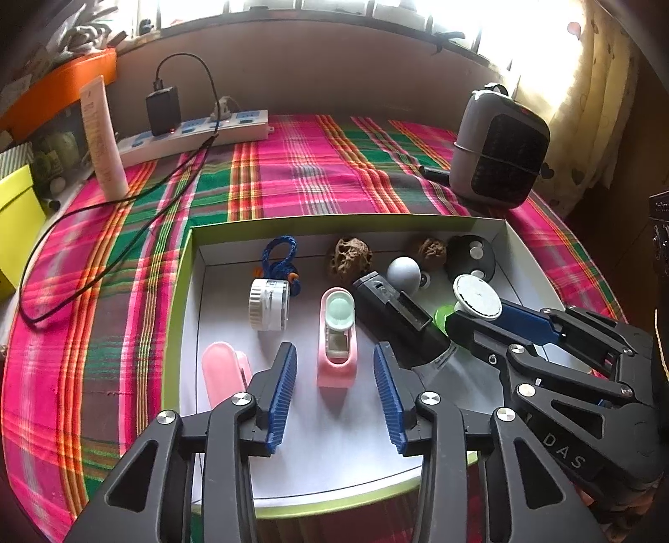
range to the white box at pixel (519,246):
16.9cm
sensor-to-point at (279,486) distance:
9.0cm
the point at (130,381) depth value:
10.6cm
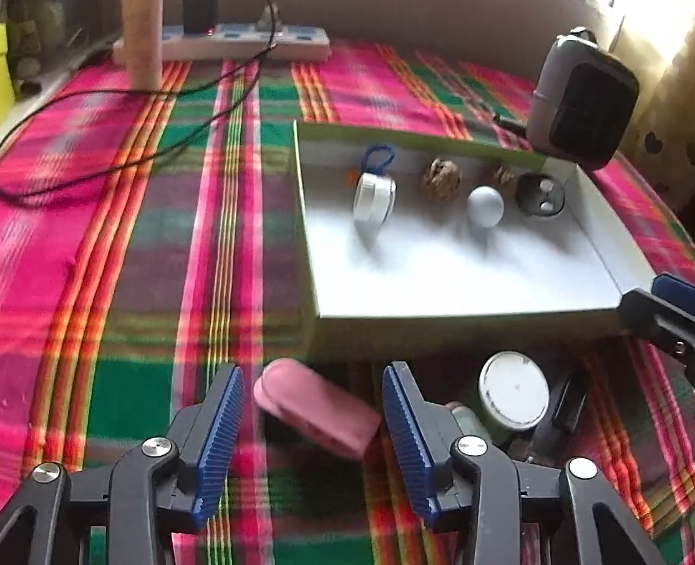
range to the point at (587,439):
16.3cm
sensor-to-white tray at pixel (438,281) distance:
20.7cm
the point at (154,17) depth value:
24.1cm
